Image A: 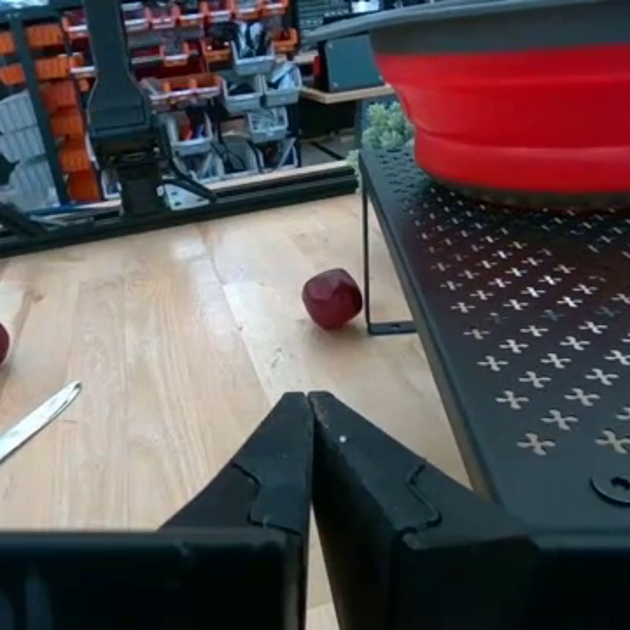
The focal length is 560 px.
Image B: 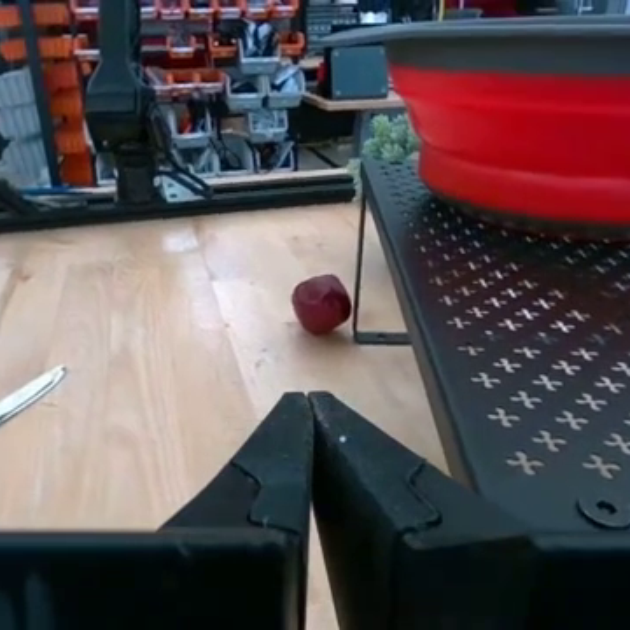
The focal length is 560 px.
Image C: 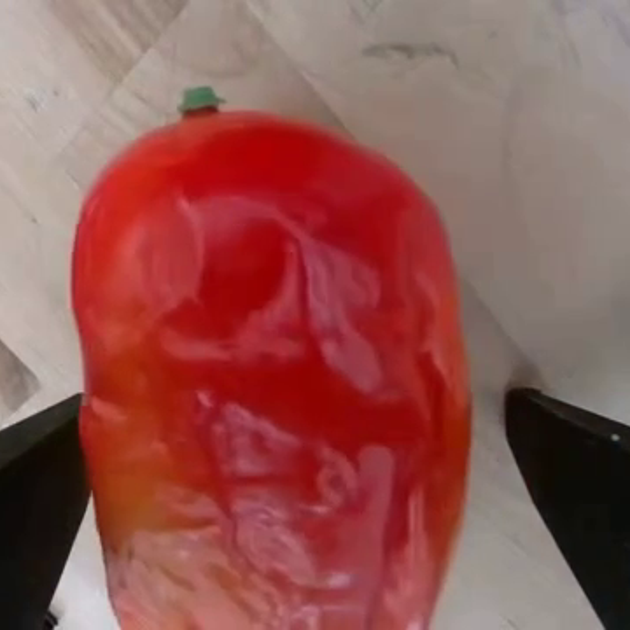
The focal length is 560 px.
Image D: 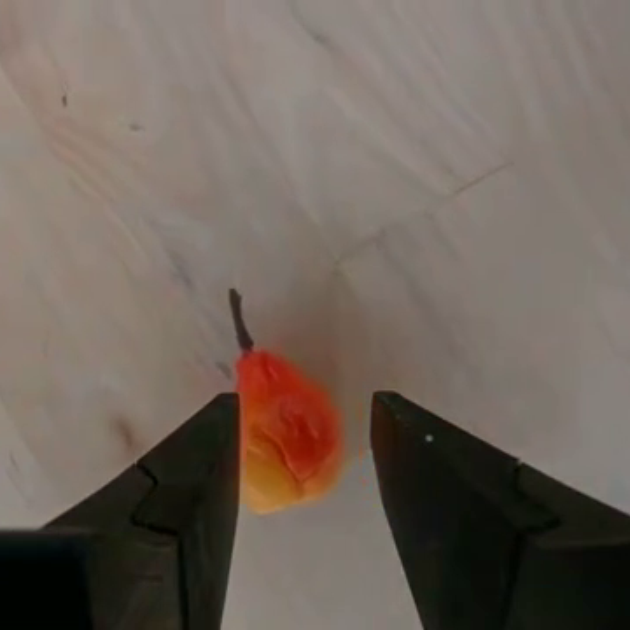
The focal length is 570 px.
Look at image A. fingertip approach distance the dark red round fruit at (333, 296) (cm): 30.8
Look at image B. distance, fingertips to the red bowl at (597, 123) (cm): 16.7
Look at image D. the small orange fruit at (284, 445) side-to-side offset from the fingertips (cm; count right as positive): -0.3
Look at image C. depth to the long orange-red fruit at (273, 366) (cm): 7.1
